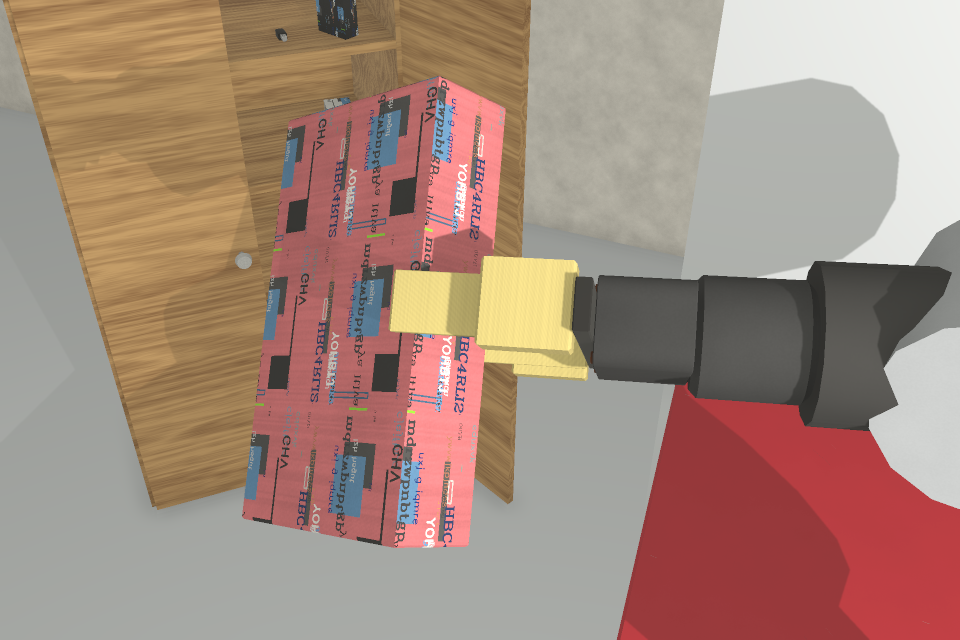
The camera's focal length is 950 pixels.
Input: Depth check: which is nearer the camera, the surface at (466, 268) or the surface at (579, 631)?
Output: the surface at (466, 268)
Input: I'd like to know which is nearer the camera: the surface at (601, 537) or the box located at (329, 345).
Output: the box located at (329, 345)
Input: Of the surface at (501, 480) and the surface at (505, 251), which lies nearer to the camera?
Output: the surface at (505, 251)
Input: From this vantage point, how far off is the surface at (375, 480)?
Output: about 34.4 cm
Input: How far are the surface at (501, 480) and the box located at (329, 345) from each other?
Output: about 149.0 cm
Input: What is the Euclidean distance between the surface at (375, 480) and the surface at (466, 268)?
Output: about 8.6 cm
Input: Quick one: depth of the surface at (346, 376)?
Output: about 36.5 cm
